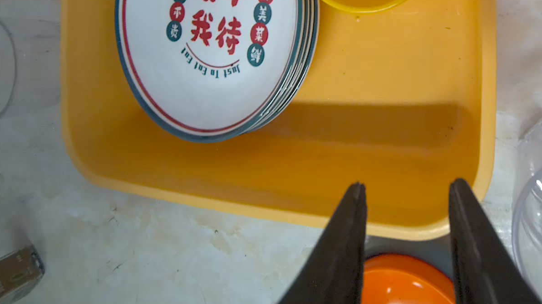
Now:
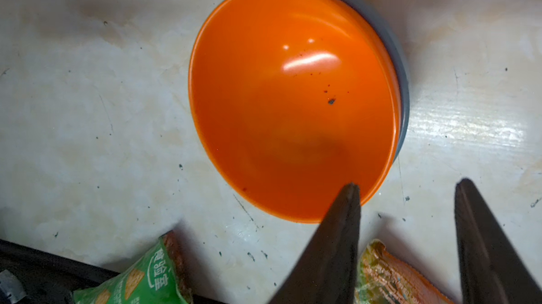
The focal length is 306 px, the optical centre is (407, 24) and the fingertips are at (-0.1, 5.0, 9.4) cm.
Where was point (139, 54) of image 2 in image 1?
[243, 260]
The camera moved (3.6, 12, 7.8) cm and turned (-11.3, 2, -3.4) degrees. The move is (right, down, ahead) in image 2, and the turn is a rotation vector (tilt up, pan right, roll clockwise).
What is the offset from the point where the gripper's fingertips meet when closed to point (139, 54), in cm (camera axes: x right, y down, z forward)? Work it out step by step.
Match in image 1: (243, 260)
Lens distortion: small, but non-square pixels can throw off triangulation
Estimated depth ≈ 24.5 cm
Right of the camera = (x - centre x) * depth / focal length = (139 - 407) * 24.5 / 306 = -21.5 cm
Down from the camera = (y - centre y) * depth / focal length = (54 - 24) * 24.5 / 306 = 2.4 cm
Offset = (right, down, depth) - fingertips = (-21.5, 2.4, 24.5) - (-0.1, 5.0, 9.4) = (-21.4, -2.6, 15.1) cm
Is that point where the fingertips would close? no
